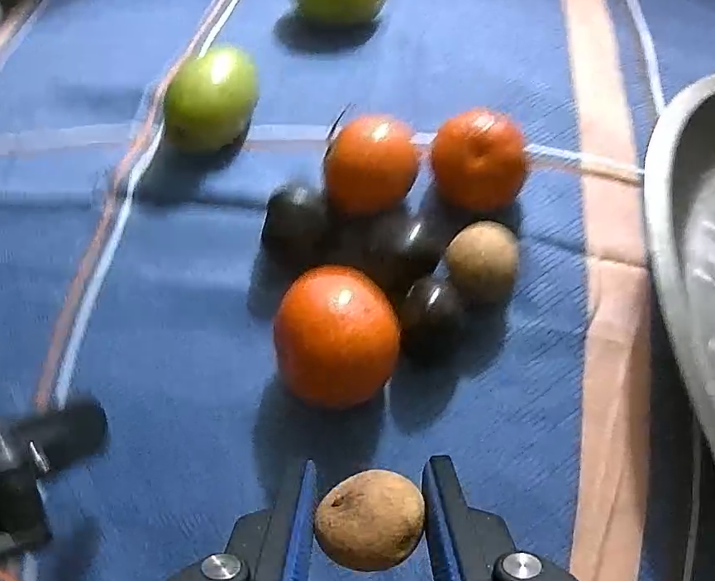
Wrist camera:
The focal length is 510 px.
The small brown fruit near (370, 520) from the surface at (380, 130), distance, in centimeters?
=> 10.7 cm
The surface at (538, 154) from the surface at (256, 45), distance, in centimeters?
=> 13.9 cm
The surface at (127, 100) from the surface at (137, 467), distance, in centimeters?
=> 16.9 cm
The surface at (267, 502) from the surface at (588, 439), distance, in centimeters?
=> 9.1 cm
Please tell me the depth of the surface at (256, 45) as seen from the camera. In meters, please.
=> 0.217 m
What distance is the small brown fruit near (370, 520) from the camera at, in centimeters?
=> 9.9 cm
